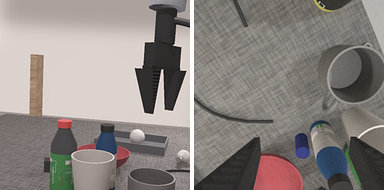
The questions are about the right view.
How far away from the viewer does the bowl at x=277, y=173 sit?
[A] 37.6 centimetres
[B] 66.2 centimetres
[C] 21.3 centimetres
=> [A] 37.6 centimetres
What distance is the bottle at x=330, y=156 from the camera at?
[A] 42.8 centimetres
[B] 23.5 centimetres
=> [B] 23.5 centimetres
Which one is farther, camera-wise: pixel x=292, y=142 or the mug at x=351, y=74?
[A] pixel x=292, y=142
[B] the mug at x=351, y=74
=> [A] pixel x=292, y=142
depth of the cup at x=375, y=137
[A] 128.9 centimetres
[B] 62.5 centimetres
[C] 14.7 centimetres
[D] 30.3 centimetres
=> [D] 30.3 centimetres
i need the depth for the cylinder at x=302, y=146
[A] 30.2 centimetres
[B] 51.5 centimetres
[C] 87.8 centimetres
[D] 149.7 centimetres
=> [A] 30.2 centimetres
Is pixel x=202, y=138 less than 20 centimetres away from where the picture was taken?
[A] Yes
[B] No
=> [B] No
I'd like the distance from the camera to pixel x=203, y=18.
[A] 46.4 centimetres
[B] 27.9 centimetres
=> [B] 27.9 centimetres
How far off is pixel x=241, y=68 from whoever took this picture?
[A] 7.2 centimetres
[B] 30.6 centimetres
[C] 14.8 centimetres
[D] 62.9 centimetres
=> [B] 30.6 centimetres
